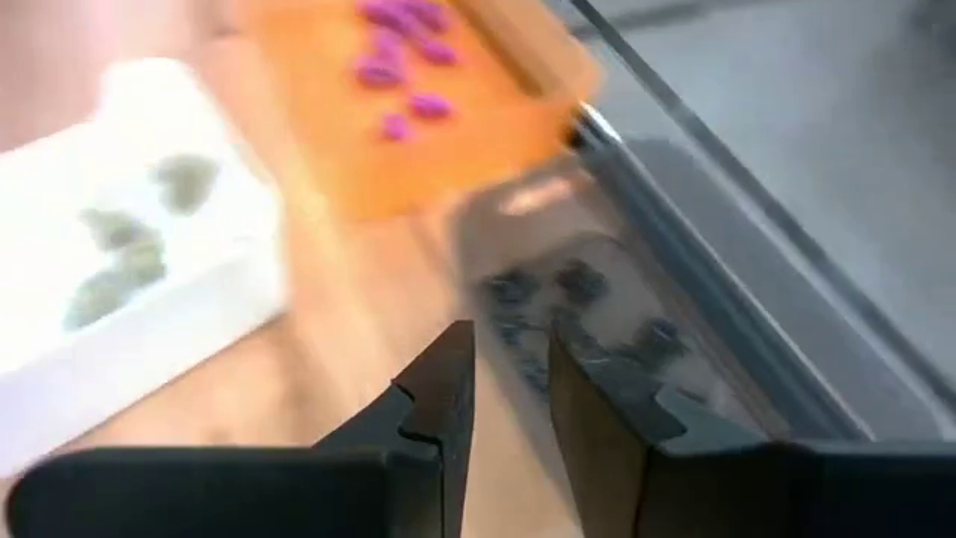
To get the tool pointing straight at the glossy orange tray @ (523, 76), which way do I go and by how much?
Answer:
right 2.7 cm, then up 6.1 cm
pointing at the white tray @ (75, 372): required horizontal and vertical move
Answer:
left 17.0 cm, then down 5.1 cm
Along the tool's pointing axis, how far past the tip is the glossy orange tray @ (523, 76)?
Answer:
~31.7 cm
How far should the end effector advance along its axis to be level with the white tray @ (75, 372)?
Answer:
~6.9 cm
